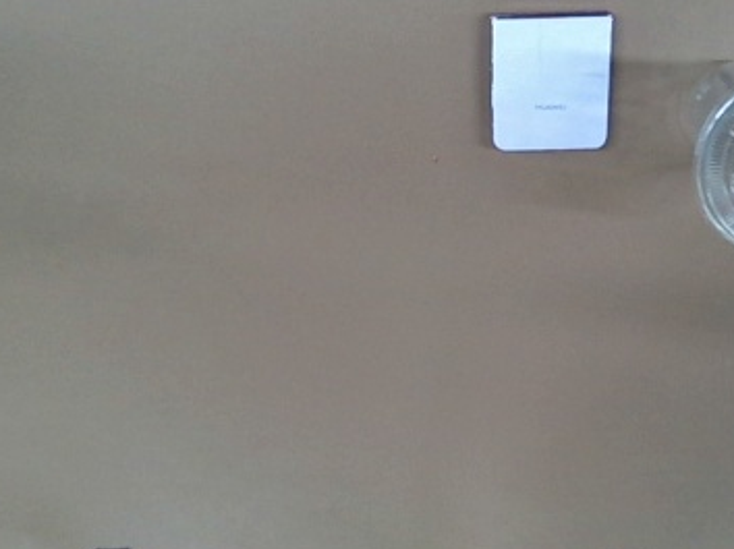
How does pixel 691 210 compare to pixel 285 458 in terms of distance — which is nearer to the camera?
pixel 691 210

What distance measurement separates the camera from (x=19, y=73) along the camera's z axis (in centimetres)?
58.3

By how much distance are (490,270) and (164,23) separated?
0.28m

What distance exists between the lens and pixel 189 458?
69.2 centimetres

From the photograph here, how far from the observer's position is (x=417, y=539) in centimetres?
68.3

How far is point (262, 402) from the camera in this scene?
2.151 ft

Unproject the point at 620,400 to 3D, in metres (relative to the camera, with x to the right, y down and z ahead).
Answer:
(0.194, 0.097, 0.598)

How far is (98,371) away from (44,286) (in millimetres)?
81

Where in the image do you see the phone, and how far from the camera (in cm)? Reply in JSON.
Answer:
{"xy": [550, 83], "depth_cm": 50.4}

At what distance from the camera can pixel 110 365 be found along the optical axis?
668mm

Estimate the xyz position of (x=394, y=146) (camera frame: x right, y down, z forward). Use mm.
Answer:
(20, -88, 554)

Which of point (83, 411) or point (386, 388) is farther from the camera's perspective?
point (83, 411)

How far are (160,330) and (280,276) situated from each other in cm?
11.3

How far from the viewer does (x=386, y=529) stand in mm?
685

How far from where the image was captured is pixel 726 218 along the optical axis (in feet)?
1.28

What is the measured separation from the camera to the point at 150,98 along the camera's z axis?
0.57 m

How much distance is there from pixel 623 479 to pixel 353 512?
0.23m

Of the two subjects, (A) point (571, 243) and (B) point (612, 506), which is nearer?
(A) point (571, 243)
